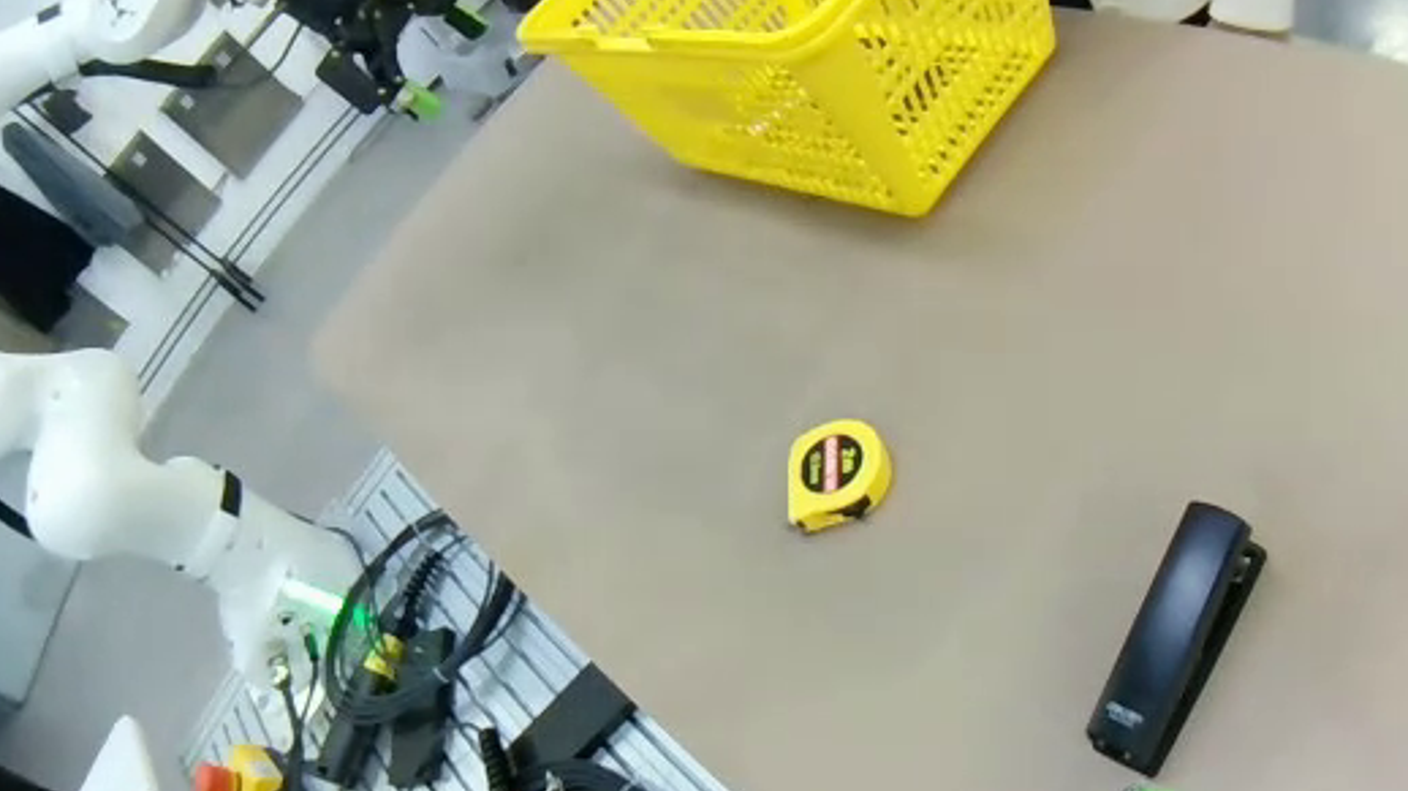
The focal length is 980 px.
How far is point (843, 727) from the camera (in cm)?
49.1
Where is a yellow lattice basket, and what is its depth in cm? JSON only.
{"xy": [876, 77], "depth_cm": 52.1}
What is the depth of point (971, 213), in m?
0.62
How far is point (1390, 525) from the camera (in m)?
0.41
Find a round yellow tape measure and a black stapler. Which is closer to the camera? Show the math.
Round yellow tape measure: at (841, 463), depth ≈ 54.8 cm
Black stapler: at (1208, 572), depth ≈ 38.9 cm
Compare the depths: 38.9 < 54.8
Closer: black stapler
